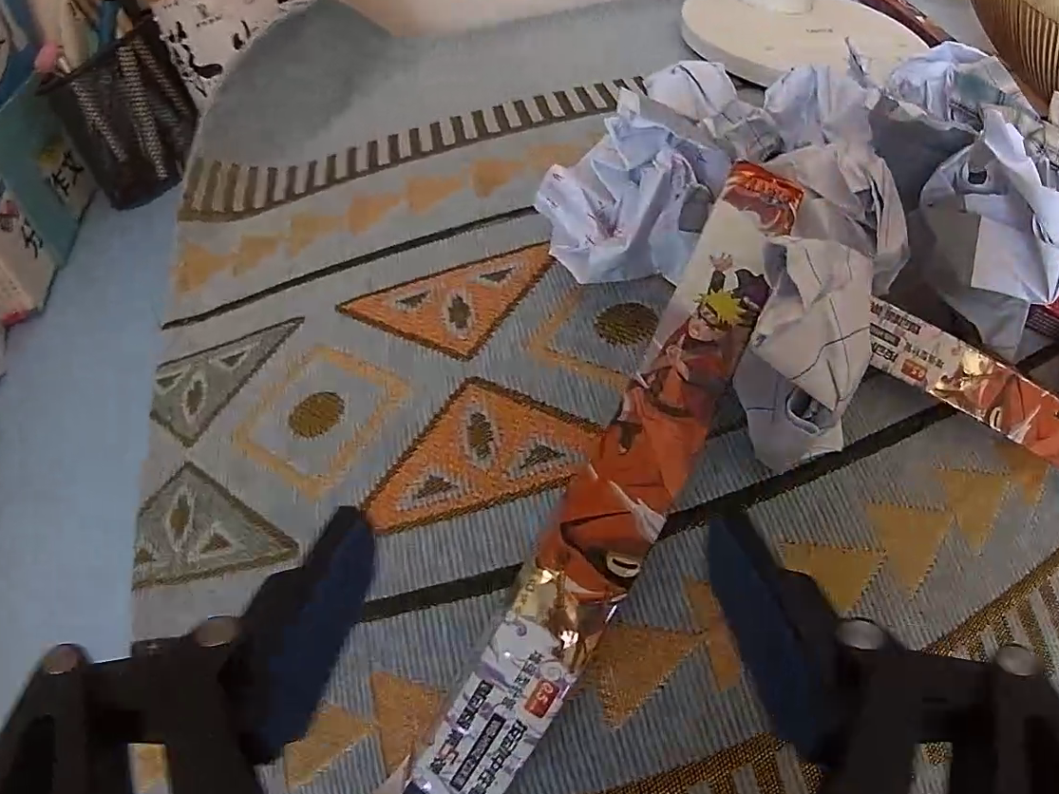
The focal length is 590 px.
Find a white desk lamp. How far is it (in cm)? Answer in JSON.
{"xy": [766, 23], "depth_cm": 27.0}
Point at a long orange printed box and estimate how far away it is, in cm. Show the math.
Location: (602, 528)
Opposite edges: (564, 493), (651, 544)
Apparent span = sqrt((651 - 564)^2 + (544 - 493)^2) = 101 px
Real span: about 1.9 cm
Distance from the camera = focal length * real span / apparent span = 590 * 1.9 / 101 = 11.1 cm
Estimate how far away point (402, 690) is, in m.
0.12
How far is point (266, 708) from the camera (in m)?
0.06
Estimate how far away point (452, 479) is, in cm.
15.3
